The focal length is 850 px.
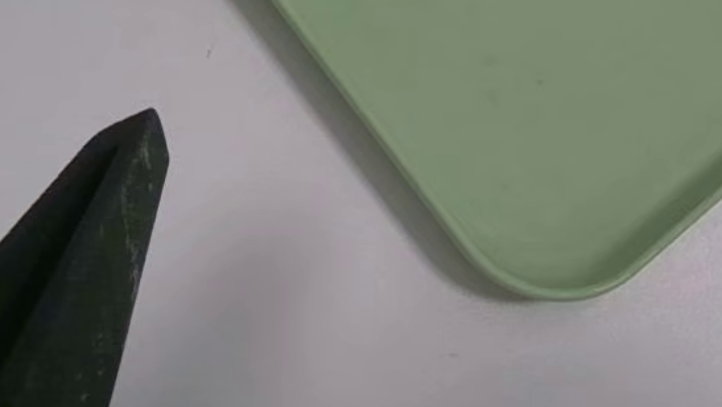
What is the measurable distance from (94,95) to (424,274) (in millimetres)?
101

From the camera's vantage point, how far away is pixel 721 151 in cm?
25.0

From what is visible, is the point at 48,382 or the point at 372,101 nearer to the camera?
the point at 48,382

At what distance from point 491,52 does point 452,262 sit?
0.204 ft

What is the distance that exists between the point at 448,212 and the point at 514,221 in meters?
0.020

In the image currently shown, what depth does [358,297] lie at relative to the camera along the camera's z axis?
23.4cm

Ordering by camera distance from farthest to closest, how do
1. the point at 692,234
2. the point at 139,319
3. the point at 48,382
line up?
the point at 692,234 → the point at 139,319 → the point at 48,382

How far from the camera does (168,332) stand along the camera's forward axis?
0.227 meters

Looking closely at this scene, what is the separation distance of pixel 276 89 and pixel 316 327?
0.217 feet

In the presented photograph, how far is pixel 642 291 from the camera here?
243mm

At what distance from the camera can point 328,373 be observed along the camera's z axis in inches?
9.06

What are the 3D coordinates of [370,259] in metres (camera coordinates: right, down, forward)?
(0.003, 0.015, 0.236)

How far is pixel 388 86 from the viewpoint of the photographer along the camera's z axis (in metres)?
0.241

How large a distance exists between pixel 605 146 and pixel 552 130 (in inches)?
0.66

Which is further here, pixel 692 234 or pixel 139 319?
pixel 692 234

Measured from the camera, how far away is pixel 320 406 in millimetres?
229

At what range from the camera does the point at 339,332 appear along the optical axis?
232 millimetres

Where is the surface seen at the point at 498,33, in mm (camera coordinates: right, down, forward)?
(41, -50, 246)

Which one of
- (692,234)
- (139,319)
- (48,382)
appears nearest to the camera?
(48,382)

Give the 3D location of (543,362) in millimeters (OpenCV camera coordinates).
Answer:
(51, 44, 237)

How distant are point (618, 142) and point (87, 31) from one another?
15.3 cm

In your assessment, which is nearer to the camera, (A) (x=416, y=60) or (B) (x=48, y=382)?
(B) (x=48, y=382)

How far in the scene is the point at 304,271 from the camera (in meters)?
0.233
